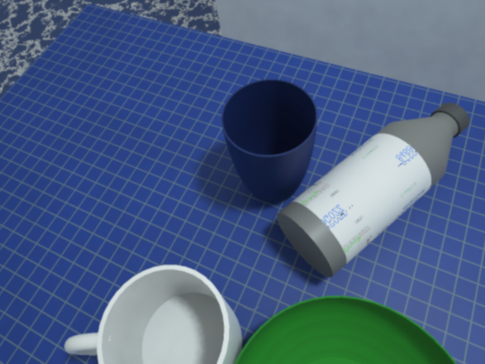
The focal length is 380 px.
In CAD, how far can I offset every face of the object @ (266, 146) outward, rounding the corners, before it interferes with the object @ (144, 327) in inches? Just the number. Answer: 3.4
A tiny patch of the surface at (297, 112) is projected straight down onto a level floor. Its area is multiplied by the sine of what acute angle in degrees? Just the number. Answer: 2
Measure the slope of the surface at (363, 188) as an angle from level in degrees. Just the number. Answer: 7
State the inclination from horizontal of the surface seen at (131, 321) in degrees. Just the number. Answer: 90
